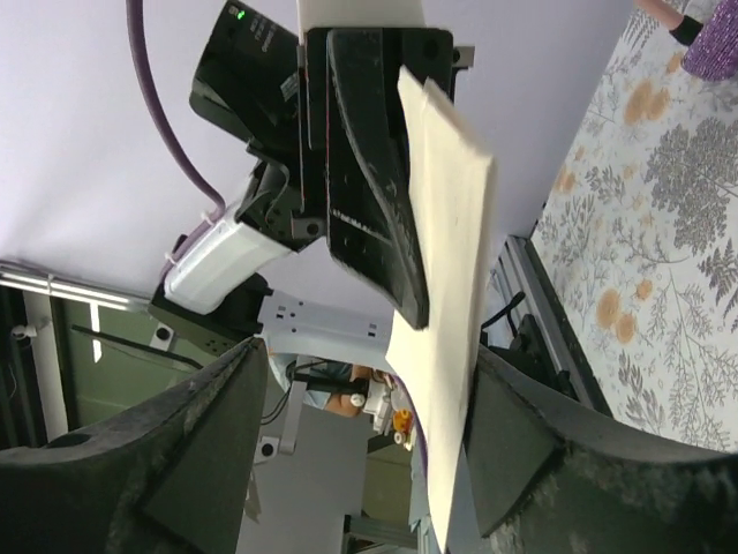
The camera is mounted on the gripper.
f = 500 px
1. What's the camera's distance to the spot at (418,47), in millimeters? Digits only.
206
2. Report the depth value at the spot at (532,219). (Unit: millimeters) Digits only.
830
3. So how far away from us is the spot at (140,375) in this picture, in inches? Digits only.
130.2
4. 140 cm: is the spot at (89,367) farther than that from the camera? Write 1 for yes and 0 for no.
1
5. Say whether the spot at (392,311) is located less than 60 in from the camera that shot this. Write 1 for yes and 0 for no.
1
